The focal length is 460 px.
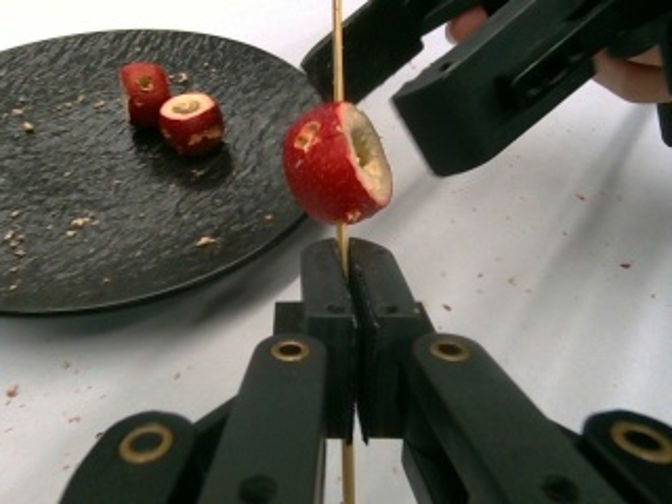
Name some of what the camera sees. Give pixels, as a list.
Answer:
- skewer (339,64)

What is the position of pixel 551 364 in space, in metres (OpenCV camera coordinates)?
(0.077, 0.040, 0.170)

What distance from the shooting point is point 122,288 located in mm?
145

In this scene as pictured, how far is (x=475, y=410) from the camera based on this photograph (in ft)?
0.191

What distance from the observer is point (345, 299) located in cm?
8.3

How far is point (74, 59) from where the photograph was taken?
0.247 metres

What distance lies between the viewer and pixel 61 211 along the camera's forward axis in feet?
0.589

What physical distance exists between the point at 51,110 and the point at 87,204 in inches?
3.15

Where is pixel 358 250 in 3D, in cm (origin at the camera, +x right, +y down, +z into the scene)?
(0.4, 0.0, 10.0)

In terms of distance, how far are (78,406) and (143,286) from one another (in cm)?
4.3

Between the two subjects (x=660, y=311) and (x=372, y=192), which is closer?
(x=372, y=192)

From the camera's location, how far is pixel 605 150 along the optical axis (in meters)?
0.269

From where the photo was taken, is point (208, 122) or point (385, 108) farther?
point (385, 108)

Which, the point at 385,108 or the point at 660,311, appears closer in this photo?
the point at 660,311

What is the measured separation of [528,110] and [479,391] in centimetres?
7.0

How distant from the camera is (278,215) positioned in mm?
177

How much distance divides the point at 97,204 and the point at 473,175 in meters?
0.181

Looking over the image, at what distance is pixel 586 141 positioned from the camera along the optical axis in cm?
27.3
